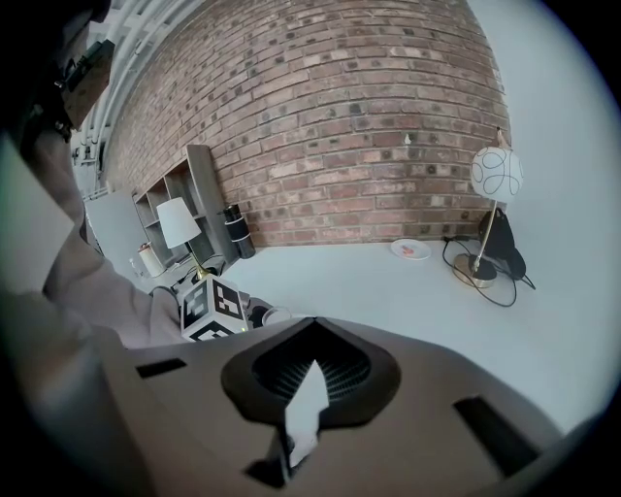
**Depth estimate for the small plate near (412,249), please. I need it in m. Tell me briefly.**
Estimated at 0.491 m.

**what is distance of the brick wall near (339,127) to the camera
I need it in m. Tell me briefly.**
Looks like 0.420 m.

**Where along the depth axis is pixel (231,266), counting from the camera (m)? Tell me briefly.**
That's 0.631 m.

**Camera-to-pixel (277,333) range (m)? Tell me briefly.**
Pixel (277,333) sits about 0.081 m away.

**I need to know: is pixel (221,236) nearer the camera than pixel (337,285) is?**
No

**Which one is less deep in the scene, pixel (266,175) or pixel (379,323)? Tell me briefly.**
Should be pixel (379,323).

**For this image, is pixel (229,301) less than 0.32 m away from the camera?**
Yes

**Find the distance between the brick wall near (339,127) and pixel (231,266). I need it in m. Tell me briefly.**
Estimated: 0.721 m.

